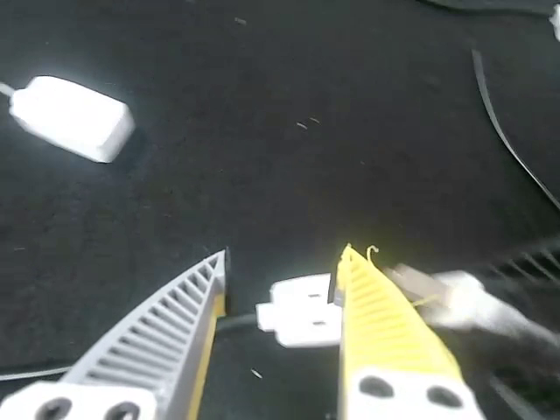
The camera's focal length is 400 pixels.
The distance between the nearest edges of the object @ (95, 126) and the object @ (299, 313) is 10.4 cm.
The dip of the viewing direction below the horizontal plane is 65 deg.
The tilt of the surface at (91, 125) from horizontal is 5 deg.
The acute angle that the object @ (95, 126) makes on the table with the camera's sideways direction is 22 deg.
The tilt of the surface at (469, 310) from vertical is 46 deg.
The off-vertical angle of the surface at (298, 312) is 76 deg.
